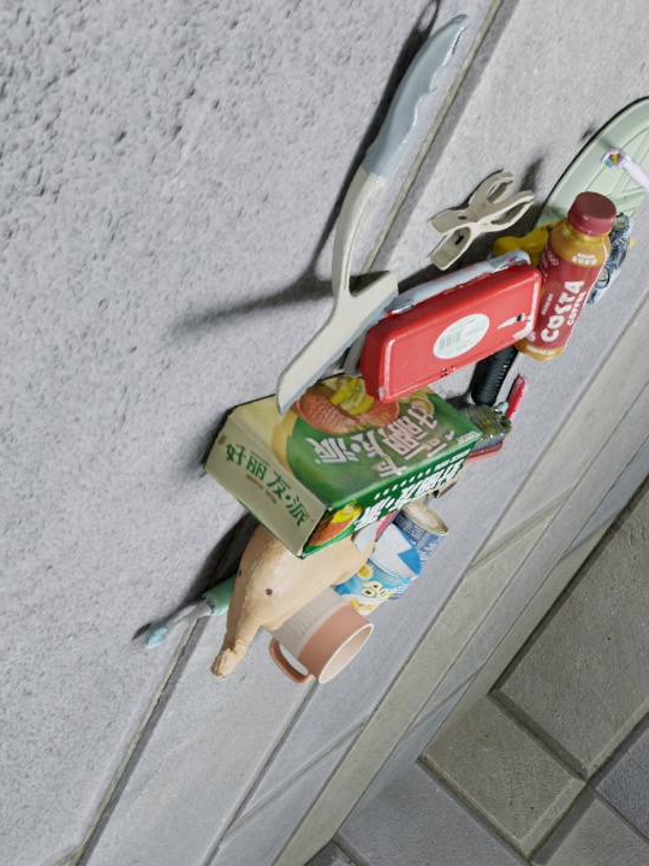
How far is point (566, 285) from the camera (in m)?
0.996
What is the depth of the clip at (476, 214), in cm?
92.6
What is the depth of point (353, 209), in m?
0.722
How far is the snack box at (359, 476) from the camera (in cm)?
92.3
